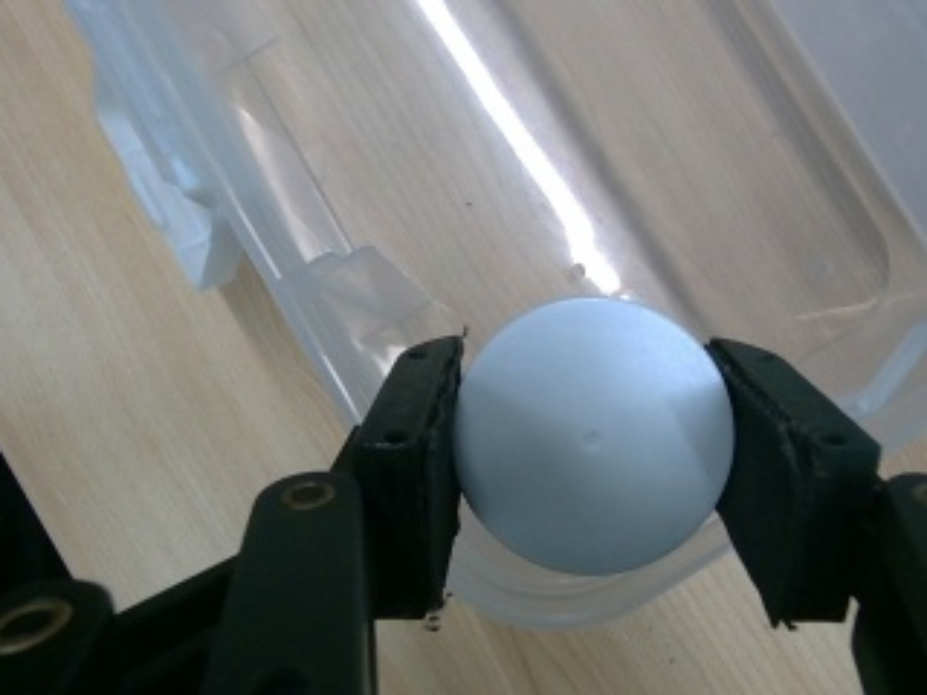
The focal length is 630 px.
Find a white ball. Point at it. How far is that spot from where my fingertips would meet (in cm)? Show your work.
Where the fingertips would meet: pixel (578, 383), depth: about 11.2 cm
White ball: pixel (595, 421), depth: about 8.4 cm
Ahead = object depth - fingertip depth = 8.4 - 11.2 = -2.8 cm
Right of the fingertips: about 0.0 cm
Down from the fingertips: about 0.3 cm
Total distance = sqrt(ahead^2 + right^2 + down^2) = sqrt((-2.8)^2 + 0.0^2 + 0.3^2) = 2.8 cm
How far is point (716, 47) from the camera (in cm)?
24.3
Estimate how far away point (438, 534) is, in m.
0.079
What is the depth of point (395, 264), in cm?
23.9
